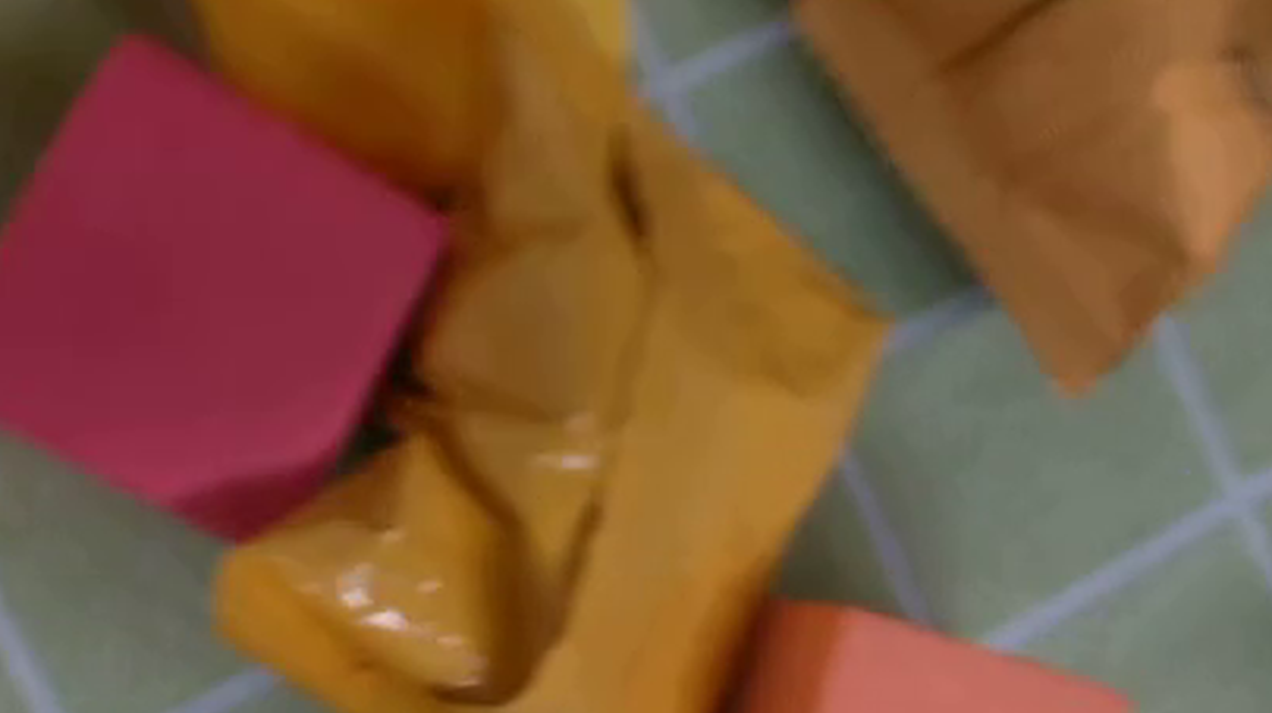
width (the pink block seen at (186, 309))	3.6 cm
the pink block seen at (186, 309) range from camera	17.8 cm
